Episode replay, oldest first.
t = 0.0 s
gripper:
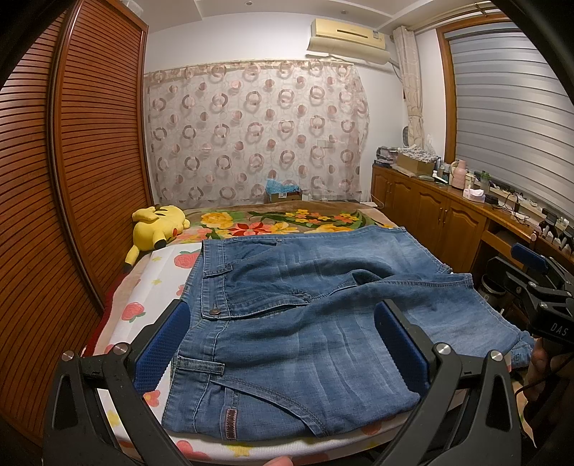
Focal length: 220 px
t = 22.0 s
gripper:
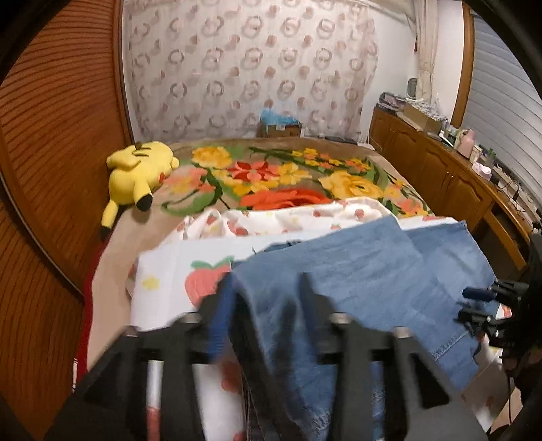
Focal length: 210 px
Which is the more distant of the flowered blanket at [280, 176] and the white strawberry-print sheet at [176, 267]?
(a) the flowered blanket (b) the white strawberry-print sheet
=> (a) the flowered blanket
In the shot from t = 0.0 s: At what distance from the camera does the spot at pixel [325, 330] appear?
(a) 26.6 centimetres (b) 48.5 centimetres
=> (a) 26.6 centimetres
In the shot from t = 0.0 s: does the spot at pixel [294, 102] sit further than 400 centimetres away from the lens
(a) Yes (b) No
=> (b) No
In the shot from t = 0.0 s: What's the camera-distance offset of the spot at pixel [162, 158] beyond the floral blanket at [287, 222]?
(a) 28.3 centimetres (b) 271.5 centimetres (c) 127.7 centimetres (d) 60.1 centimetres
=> (d) 60.1 centimetres
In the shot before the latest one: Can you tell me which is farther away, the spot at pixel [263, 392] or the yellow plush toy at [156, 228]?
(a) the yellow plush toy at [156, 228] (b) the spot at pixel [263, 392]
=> (a) the yellow plush toy at [156, 228]
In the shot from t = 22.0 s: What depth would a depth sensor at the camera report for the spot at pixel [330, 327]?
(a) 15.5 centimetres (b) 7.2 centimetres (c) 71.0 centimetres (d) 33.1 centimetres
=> (b) 7.2 centimetres
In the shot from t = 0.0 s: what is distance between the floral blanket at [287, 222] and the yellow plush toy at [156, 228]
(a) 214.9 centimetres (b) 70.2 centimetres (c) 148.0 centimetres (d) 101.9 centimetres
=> (b) 70.2 centimetres
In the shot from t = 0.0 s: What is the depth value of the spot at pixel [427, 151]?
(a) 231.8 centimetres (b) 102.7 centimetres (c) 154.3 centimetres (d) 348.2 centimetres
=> (c) 154.3 centimetres
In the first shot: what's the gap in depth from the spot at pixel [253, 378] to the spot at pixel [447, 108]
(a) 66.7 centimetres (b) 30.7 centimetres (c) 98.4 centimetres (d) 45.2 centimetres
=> (c) 98.4 centimetres
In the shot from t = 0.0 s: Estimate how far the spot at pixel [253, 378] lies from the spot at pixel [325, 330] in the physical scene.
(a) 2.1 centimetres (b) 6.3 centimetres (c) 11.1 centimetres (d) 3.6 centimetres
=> (c) 11.1 centimetres
